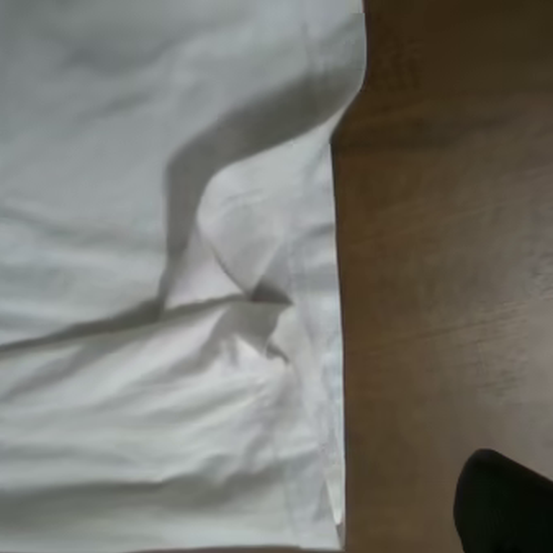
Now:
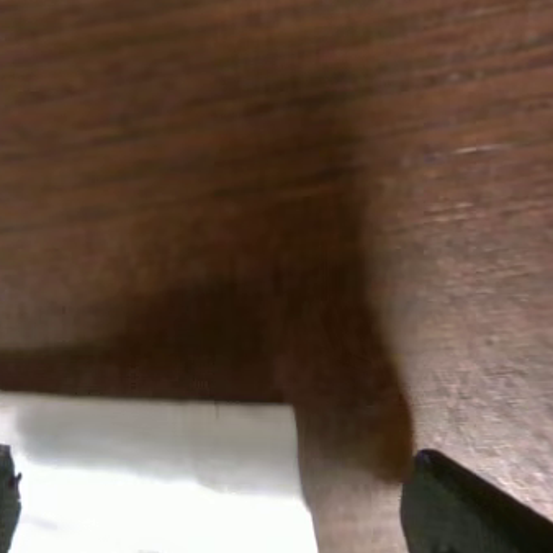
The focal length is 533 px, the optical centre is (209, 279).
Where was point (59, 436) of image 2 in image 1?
out of view
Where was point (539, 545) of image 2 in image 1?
on the gripper
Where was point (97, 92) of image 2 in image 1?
out of view
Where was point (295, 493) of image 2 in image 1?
out of view
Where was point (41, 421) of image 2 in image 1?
out of view
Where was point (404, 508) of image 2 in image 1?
on the gripper
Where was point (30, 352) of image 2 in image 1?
out of view
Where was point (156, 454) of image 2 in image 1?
out of view
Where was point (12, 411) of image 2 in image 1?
out of view
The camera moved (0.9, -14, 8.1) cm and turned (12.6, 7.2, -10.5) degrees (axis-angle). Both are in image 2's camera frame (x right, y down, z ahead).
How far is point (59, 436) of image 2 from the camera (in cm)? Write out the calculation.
Same point in image 1: out of view, so can't triangulate
Estimated depth ≈ 10.8 cm
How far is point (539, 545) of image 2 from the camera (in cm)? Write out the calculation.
Same point in image 1: it moves with the camera, so can't triangulate
Estimated depth ≈ 6.0 cm
